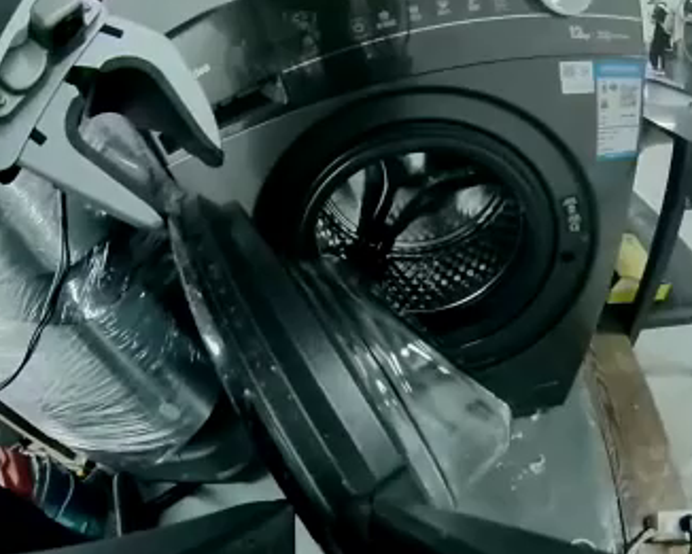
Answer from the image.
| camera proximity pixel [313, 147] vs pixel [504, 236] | Pixel [313, 147] |
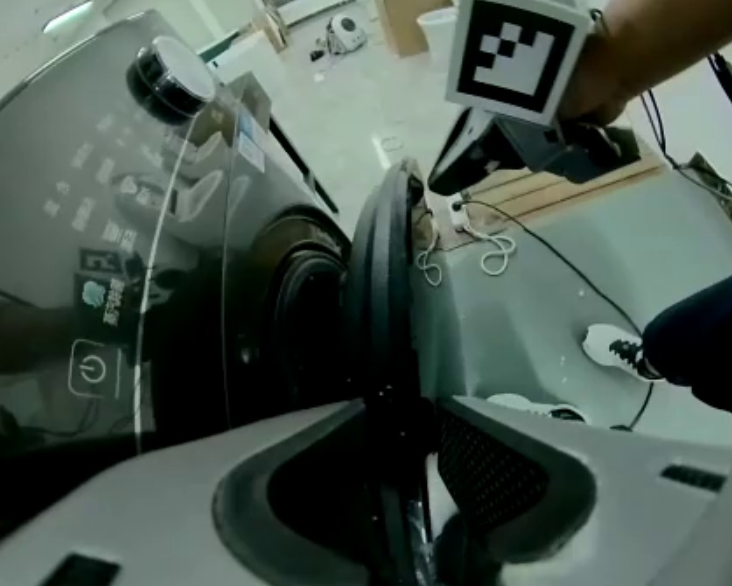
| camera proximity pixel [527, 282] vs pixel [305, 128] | Pixel [527, 282] |
